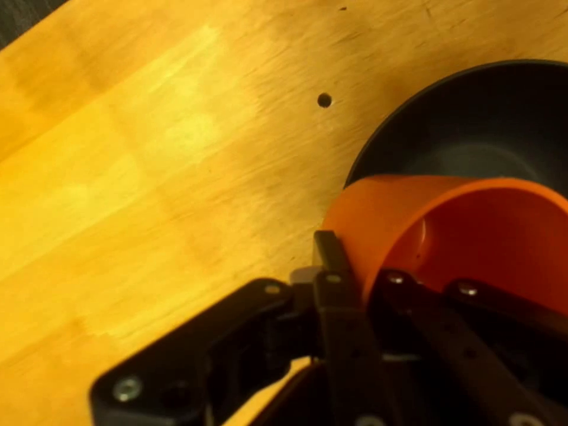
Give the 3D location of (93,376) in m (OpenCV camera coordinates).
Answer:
(-0.156, 0.134, 0.347)

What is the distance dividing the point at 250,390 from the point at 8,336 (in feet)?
1.083

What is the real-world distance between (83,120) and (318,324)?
0.936 feet

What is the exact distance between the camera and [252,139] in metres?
0.307

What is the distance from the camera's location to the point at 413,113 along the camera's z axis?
24.4 cm

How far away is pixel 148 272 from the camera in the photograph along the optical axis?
0.329 metres

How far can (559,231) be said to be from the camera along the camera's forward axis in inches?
6.06

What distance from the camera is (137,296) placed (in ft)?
1.093

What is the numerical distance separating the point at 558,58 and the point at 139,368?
304mm

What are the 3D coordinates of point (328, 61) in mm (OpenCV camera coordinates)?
(30, -102, 294)

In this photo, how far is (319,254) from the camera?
15.3 cm

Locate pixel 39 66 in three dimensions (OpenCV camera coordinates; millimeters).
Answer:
(-184, -110, 318)

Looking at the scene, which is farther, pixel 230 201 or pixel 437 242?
pixel 230 201

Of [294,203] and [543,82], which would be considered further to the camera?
[294,203]

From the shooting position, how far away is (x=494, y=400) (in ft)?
0.245

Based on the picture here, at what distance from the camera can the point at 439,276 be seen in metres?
0.218

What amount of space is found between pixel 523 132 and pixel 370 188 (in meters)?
0.146

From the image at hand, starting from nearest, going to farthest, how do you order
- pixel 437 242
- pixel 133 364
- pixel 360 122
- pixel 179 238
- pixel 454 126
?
pixel 133 364, pixel 437 242, pixel 454 126, pixel 360 122, pixel 179 238

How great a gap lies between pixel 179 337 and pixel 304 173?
0.218 metres

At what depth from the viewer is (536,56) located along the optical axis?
279mm

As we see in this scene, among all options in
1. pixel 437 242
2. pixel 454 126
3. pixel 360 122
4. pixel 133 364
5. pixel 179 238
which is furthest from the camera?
pixel 179 238

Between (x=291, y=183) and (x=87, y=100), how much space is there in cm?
16.5

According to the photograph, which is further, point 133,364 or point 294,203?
point 294,203
